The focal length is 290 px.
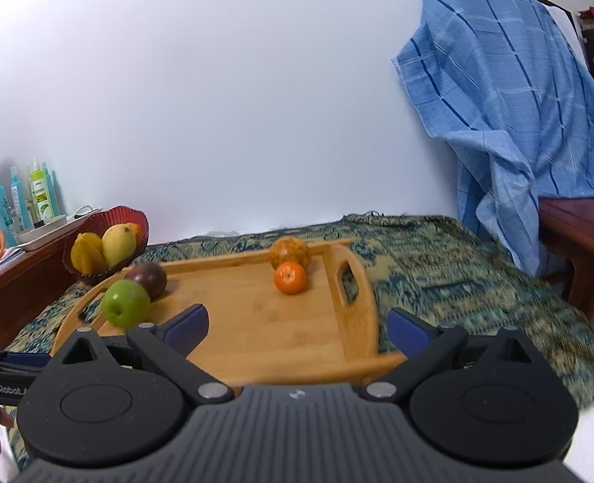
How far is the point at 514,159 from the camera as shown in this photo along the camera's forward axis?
39.0 cm

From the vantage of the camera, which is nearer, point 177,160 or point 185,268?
point 185,268

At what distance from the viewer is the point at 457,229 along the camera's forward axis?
1.628ft

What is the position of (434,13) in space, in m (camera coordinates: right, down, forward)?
(0.324, -0.537, 0.465)

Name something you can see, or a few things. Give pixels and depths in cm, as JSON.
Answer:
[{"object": "red bowl", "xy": [141, 223], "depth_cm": 56.7}, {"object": "blue checked cloth", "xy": [503, 118], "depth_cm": 42.3}, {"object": "green apple", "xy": [126, 303], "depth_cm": 27.1}, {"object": "small orange mandarin", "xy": [289, 277], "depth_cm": 31.7}, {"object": "wooden tray", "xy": [263, 332], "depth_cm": 27.0}, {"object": "dark purple fruit", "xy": [149, 278], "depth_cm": 34.3}]

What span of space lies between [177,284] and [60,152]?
0.709 m

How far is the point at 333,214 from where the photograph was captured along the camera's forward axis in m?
0.707

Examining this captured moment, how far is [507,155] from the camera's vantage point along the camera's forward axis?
399 mm

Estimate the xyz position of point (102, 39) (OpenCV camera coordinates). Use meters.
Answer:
(-0.566, -0.581, 0.535)

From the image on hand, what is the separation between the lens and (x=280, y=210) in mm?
706

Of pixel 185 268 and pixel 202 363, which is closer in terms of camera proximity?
pixel 202 363

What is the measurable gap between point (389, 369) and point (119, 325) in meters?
0.278

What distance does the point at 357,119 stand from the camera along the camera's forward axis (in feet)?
2.062

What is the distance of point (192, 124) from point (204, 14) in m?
0.302

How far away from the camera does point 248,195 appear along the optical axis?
2.278ft

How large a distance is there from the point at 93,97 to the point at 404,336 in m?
0.915

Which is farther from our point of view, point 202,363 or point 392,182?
point 392,182

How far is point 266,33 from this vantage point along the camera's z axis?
557 millimetres
